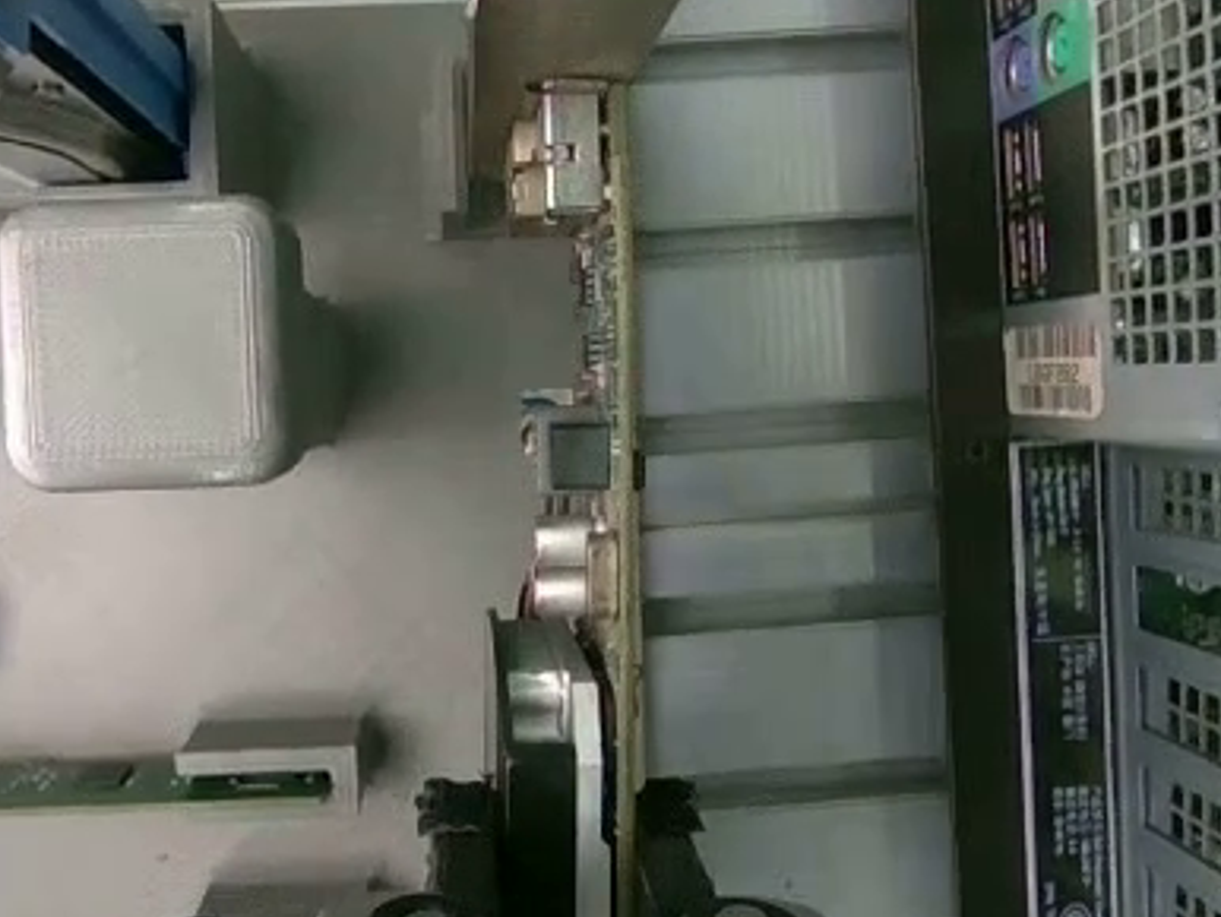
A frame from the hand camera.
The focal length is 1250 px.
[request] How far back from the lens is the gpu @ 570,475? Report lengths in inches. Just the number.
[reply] 6.2
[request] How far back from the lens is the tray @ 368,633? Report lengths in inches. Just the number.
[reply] 10.6
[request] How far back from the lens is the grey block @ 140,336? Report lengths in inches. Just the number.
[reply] 4.8
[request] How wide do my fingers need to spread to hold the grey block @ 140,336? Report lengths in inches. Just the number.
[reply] 1.1
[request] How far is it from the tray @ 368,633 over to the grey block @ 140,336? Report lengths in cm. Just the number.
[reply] 15.5
